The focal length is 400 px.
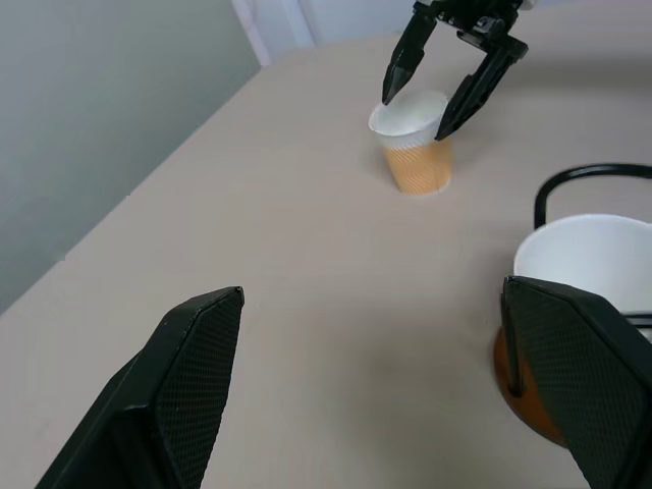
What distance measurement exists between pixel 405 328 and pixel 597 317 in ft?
0.783

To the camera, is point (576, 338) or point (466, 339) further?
point (466, 339)

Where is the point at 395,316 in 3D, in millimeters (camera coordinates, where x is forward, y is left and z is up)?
(316, -55, -55)

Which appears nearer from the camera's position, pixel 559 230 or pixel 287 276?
pixel 559 230

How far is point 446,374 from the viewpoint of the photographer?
0.269 m

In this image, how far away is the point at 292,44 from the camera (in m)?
0.963

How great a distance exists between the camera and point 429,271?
334 millimetres

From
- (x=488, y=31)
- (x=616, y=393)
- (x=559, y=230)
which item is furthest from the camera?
(x=488, y=31)

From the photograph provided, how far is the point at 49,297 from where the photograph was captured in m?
0.531

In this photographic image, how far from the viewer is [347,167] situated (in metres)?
0.475

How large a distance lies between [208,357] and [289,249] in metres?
0.338

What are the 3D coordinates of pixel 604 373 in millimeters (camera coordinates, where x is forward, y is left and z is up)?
(66, -47, -21)

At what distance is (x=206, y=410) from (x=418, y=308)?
0.256 m

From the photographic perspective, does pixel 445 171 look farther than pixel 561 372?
Yes

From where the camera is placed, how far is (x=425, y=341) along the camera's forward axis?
0.291 meters

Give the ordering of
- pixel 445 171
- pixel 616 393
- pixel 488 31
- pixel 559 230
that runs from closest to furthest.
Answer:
pixel 616 393, pixel 559 230, pixel 488 31, pixel 445 171

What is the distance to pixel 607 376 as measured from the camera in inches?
2.58

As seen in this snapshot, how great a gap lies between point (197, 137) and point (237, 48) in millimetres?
330

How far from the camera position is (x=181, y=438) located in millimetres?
66

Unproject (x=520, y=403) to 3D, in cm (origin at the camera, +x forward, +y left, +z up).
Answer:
(23.2, -11.3, -9.2)

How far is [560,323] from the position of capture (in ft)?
0.261

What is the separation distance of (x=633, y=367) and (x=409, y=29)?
0.316 m
